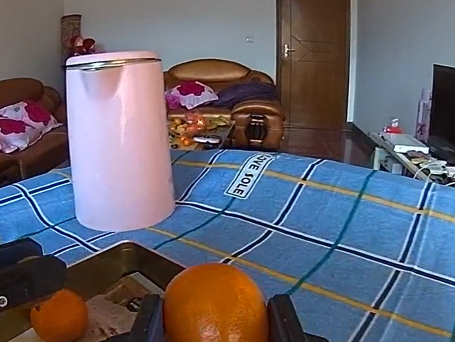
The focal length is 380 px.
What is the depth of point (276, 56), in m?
4.08
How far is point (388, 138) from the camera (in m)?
2.12
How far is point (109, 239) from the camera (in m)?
0.43
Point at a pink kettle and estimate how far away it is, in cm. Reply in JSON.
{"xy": [115, 91], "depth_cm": 39.6}
